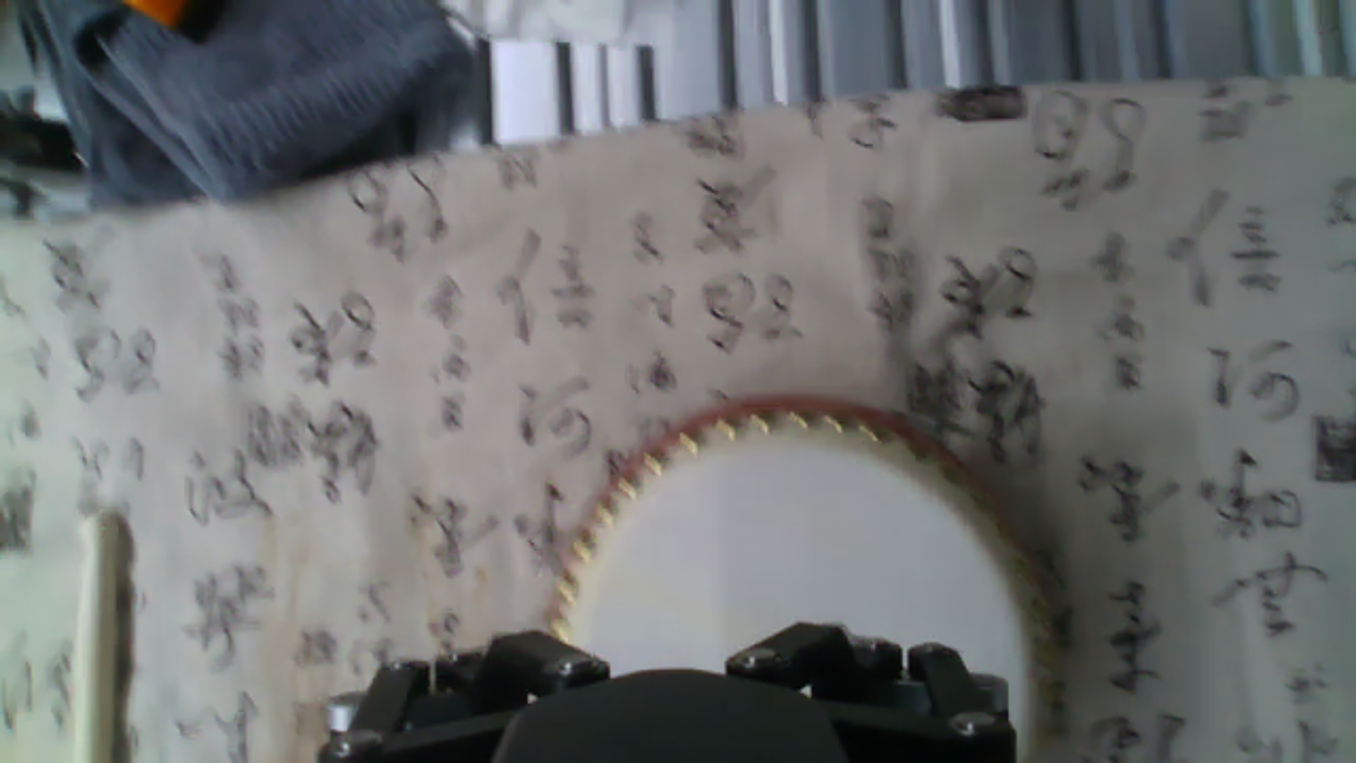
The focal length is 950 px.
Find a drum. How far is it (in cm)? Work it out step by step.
Pixel: (793, 516)
Edges: (591, 512), (1041, 597)
Apparent span = sqrt((1041 - 591)^2 + (597 - 512)^2) = 458 px
True span: about 14.8 cm
Distance = focal length * true span / apparent span = 950 * 14.8 / 458 = 30.7 cm
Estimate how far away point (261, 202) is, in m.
0.44
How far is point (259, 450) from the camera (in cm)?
44.4
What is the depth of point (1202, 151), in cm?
40.9
